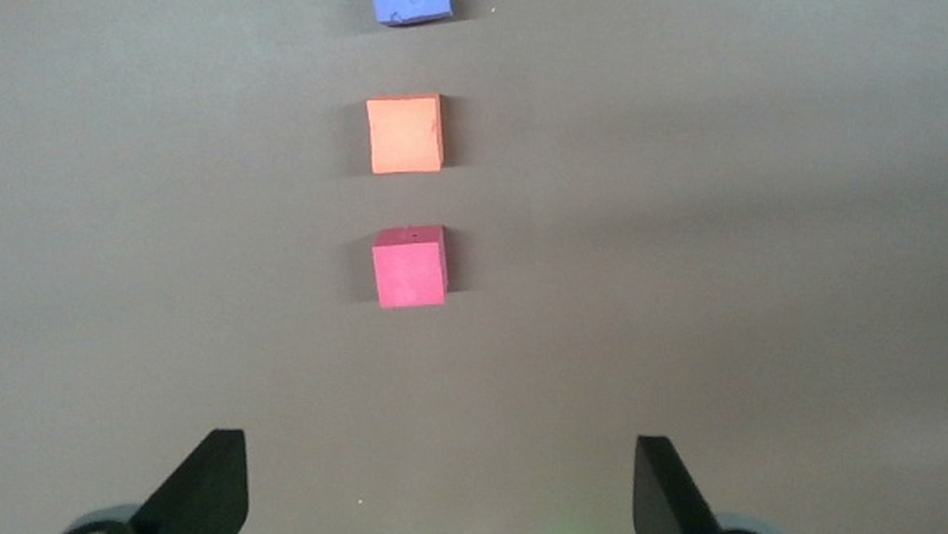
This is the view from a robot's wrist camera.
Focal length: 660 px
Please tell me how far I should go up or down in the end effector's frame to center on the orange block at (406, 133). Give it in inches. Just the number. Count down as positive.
-4.1
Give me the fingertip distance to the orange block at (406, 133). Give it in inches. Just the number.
16.8
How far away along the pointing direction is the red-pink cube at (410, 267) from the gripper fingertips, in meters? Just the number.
0.431
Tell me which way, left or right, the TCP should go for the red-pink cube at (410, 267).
left
